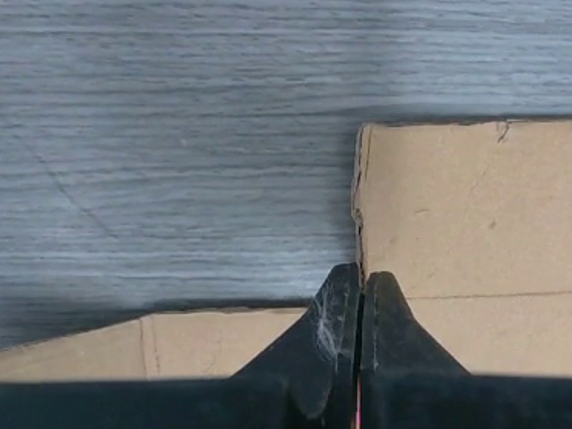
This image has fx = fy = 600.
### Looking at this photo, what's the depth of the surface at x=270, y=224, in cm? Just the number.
18.6

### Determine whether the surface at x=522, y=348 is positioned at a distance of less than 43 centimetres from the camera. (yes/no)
Yes.

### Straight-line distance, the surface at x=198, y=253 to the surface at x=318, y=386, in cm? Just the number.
11.6

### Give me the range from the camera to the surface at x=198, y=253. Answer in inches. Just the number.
7.5

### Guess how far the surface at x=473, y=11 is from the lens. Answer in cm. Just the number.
16.5

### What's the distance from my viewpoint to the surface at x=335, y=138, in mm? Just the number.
177

